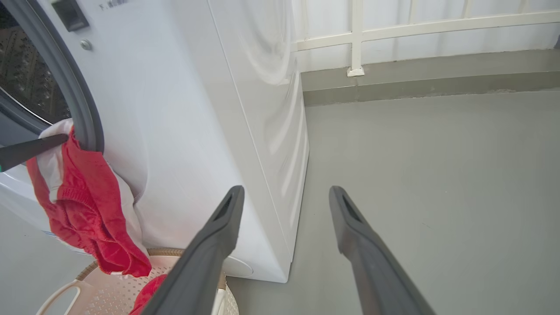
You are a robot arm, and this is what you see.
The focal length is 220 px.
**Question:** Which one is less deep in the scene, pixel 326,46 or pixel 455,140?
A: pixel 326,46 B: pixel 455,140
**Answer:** B

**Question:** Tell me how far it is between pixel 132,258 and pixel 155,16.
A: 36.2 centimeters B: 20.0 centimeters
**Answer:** A

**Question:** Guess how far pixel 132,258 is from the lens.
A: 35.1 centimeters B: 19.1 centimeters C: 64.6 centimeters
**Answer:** A

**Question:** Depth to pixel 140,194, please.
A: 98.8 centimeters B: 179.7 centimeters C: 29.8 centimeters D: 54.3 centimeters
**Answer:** C

